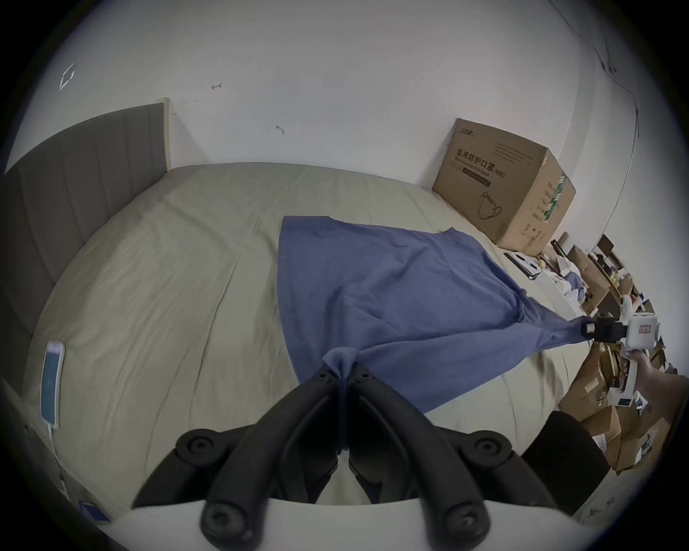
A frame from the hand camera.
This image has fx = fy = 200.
The distance from the camera to the surface at 507,296 is 38 centimetres.
The camera is separated from the surface at 299,154 by 88 centimetres.
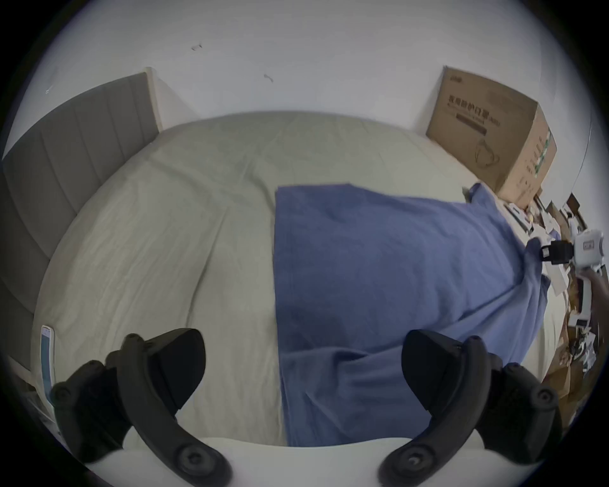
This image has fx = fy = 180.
The distance from the camera to the surface at 422,196 is 30 centimetres.
The camera is separated from the surface at 267,315 by 15 centimetres.
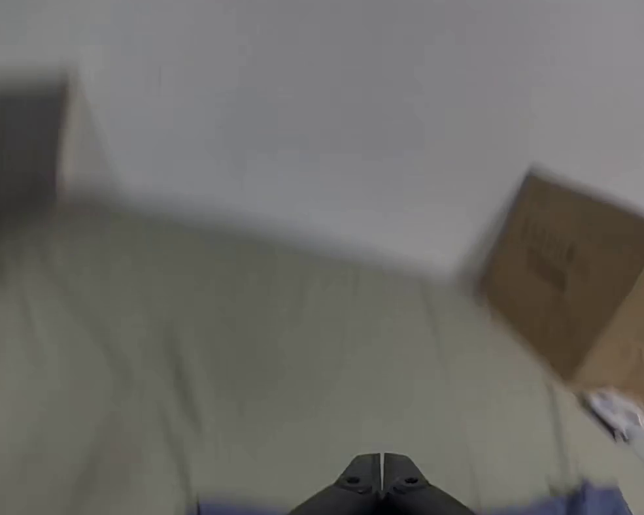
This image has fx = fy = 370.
The distance from the camera to the surface at 505,214 is 124 centimetres.
The camera is separated from the surface at 431,108 by 107 centimetres.
